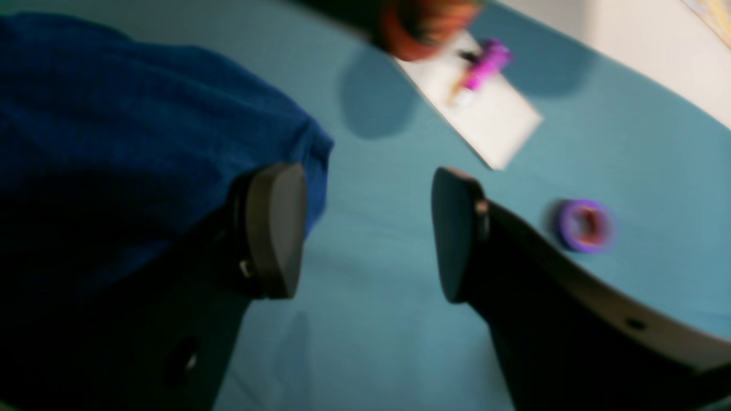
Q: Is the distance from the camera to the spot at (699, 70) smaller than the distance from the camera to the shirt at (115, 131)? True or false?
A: false
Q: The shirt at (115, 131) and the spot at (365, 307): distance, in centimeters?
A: 22.1
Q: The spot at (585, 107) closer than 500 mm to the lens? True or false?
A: true
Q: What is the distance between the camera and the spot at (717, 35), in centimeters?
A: 40.6
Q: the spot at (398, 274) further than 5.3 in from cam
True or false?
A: true
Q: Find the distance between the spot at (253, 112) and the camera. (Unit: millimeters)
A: 240
